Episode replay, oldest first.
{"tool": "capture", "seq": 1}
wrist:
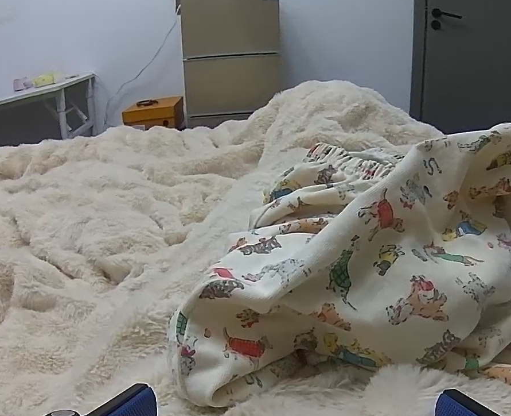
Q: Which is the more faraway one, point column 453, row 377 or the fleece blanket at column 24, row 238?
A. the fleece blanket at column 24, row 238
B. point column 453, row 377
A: A.
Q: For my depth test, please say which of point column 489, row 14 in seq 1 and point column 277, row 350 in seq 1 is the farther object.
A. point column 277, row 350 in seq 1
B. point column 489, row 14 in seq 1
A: B.
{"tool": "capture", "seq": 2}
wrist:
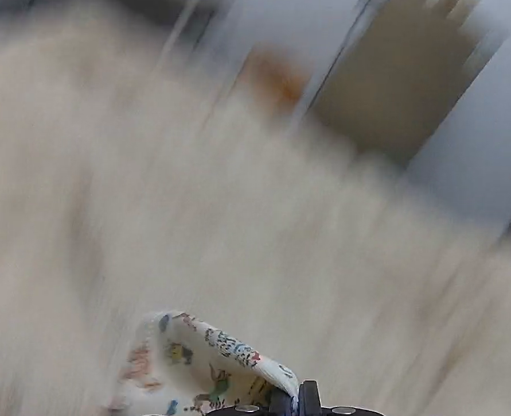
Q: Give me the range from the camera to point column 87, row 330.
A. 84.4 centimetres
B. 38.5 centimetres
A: B.
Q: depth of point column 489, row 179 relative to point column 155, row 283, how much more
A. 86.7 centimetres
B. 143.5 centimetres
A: B.
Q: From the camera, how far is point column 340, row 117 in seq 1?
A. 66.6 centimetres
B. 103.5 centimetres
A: A.
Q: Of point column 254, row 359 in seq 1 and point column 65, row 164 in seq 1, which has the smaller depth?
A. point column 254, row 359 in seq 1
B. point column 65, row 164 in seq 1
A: A.
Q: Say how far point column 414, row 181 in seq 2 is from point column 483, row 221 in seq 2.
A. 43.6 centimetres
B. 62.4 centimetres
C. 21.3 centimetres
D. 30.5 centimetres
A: A.
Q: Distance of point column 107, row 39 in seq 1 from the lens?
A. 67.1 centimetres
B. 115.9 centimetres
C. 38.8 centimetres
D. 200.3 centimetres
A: D.
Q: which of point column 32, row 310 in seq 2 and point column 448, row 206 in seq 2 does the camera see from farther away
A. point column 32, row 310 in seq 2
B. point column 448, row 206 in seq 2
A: B.
